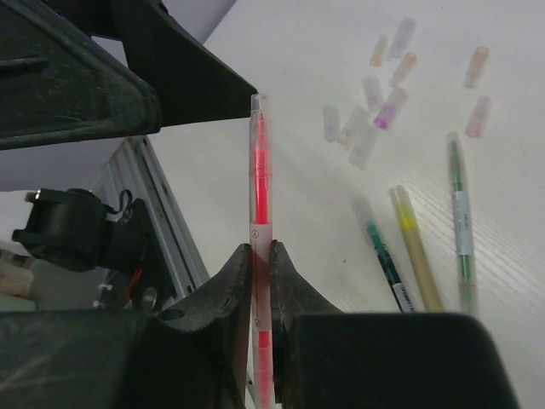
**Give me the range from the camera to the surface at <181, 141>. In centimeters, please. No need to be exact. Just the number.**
54

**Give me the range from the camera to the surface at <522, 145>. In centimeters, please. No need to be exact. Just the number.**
24

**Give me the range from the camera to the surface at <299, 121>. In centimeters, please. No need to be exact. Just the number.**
39

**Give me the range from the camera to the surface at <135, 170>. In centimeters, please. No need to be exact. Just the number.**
59

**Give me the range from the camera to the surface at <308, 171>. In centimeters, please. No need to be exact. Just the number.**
35

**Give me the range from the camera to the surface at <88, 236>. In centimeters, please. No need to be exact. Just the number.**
38

